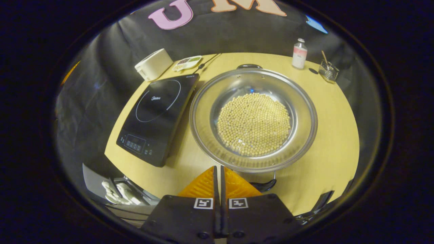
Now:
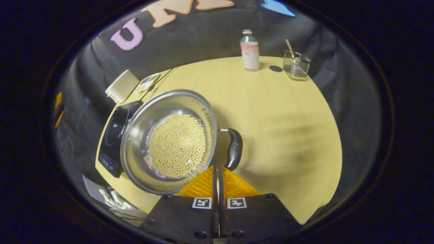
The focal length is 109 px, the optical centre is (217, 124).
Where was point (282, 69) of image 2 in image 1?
[318, 72]
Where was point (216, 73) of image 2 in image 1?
[270, 65]
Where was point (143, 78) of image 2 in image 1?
[179, 59]
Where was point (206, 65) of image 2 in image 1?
[255, 57]
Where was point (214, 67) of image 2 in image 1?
[265, 60]
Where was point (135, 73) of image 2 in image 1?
[170, 54]
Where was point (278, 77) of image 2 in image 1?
[316, 78]
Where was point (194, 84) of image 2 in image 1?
hidden
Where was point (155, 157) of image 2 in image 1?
[235, 132]
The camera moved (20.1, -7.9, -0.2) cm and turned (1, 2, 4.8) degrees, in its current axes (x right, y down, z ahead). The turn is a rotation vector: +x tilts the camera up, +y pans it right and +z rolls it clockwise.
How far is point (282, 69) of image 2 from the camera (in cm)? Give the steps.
In image 1: (318, 72)
Lens distortion: too large to triangulate
Depth by eye ≈ 32.7 cm
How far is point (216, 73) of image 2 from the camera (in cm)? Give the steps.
In image 1: (270, 65)
Lens distortion: too large to triangulate
Depth by eye ≈ 39.1 cm
